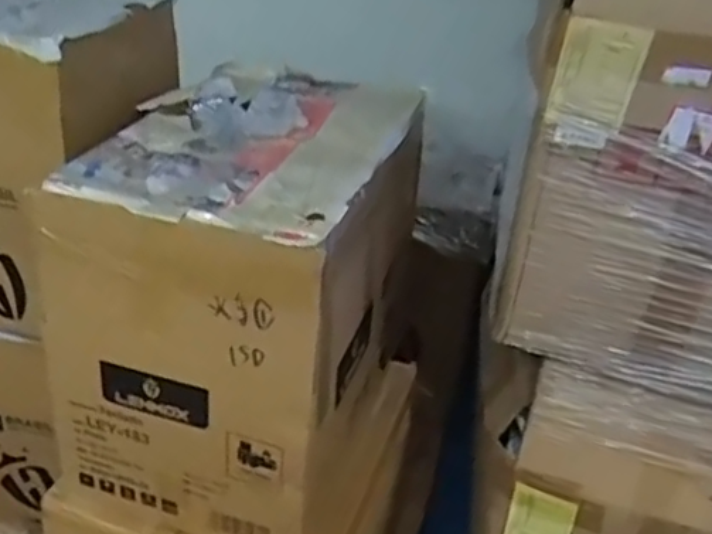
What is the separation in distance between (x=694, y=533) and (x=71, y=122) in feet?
2.851

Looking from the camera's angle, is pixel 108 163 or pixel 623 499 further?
pixel 623 499

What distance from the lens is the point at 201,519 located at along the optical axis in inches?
36.39

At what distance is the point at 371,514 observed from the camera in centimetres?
124.0

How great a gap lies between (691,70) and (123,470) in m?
0.738

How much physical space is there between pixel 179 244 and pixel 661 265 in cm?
48.9

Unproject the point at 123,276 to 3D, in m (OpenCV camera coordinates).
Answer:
(-0.239, 0.010, 0.787)

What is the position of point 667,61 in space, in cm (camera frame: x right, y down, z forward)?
(27.6, -18.4, 75.7)

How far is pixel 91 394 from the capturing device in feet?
2.892

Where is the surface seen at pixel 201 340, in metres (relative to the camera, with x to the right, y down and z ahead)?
(-0.159, 0.076, 0.795)

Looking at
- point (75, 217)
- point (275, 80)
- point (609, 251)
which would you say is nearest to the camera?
point (75, 217)

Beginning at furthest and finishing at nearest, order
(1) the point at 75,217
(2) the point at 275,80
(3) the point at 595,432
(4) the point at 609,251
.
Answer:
(2) the point at 275,80
(3) the point at 595,432
(4) the point at 609,251
(1) the point at 75,217

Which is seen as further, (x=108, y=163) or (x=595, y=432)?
(x=595, y=432)

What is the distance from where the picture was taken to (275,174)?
906 millimetres

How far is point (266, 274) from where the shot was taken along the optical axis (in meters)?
0.741

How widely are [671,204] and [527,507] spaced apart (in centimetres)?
42.7

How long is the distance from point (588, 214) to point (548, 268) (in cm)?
7.1

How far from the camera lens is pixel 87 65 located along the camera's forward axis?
3.008 ft

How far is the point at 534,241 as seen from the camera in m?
0.883

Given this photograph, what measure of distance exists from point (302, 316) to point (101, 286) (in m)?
0.220

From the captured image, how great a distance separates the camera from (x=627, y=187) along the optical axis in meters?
0.832

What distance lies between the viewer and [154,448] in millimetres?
892
